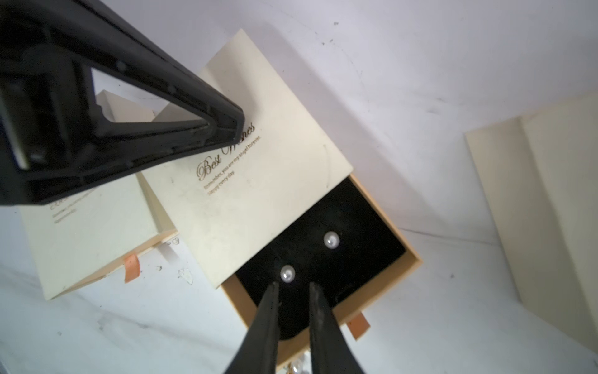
the box at pixel (259, 155) approach-axis distance ahead of gripper ... 3.9 cm
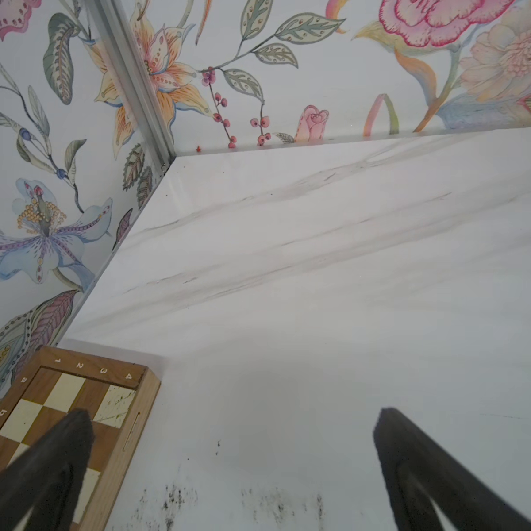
the chessboard at pixel (71, 390) approach-axis distance ahead of gripper ... 11.3 cm
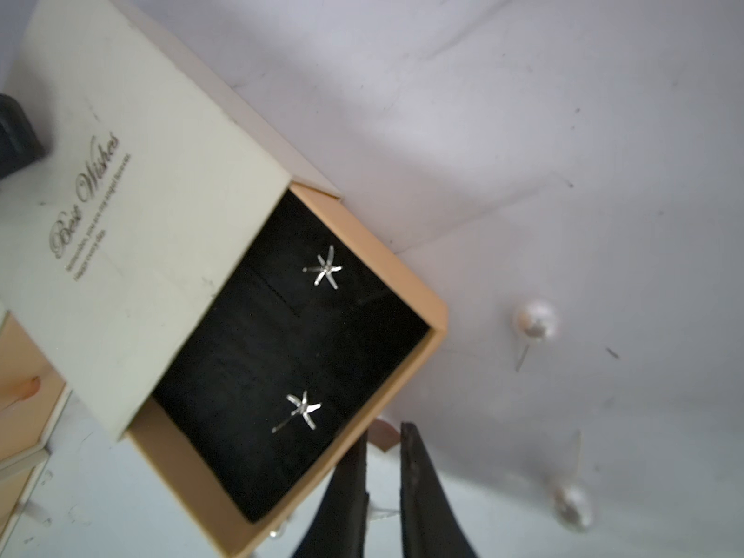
the jewelry box at pixel (147, 203) approach-axis distance ahead of gripper ... 1.8 cm
